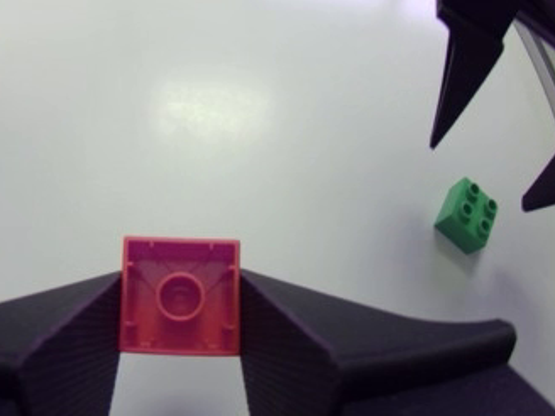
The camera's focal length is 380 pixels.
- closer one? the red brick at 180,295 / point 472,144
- The red brick at 180,295.
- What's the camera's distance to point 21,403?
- Roughly 3.5 centimeters.
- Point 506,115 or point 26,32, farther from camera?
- Point 506,115.
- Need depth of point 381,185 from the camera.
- Roughly 22.6 centimeters.
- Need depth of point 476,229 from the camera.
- Roughly 20.6 centimeters.
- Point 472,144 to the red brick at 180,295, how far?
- Roughly 24.1 centimeters.
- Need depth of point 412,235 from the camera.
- Roughly 21.8 centimeters.
